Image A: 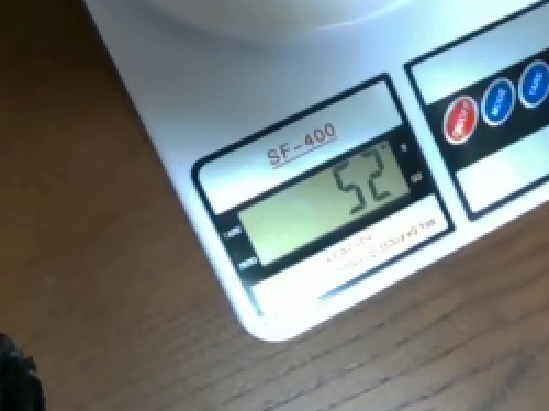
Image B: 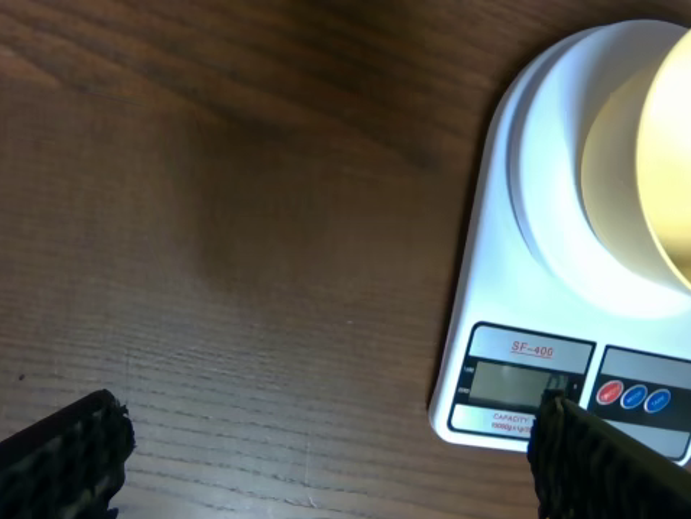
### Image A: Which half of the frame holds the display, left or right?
right

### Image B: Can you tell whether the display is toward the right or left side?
right

